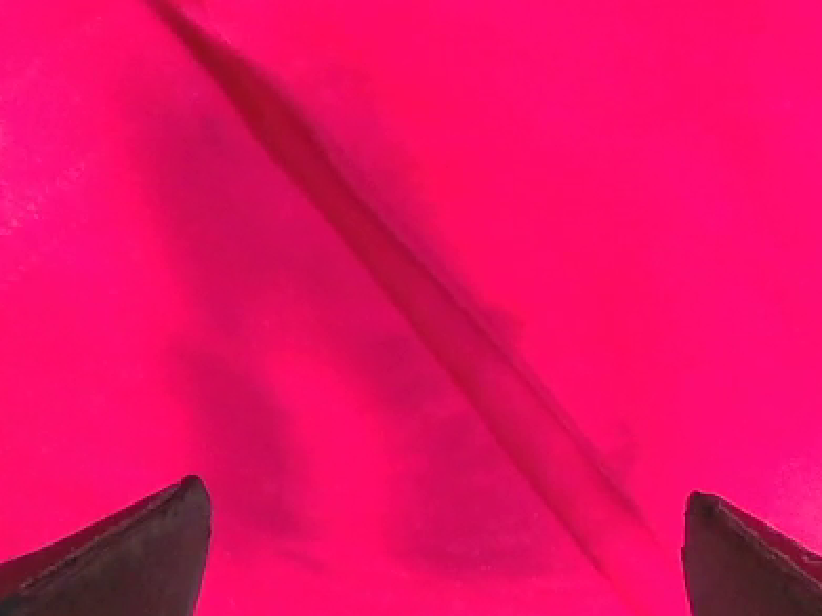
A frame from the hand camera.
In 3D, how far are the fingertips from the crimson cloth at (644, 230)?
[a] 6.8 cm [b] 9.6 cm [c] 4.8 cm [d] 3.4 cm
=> a
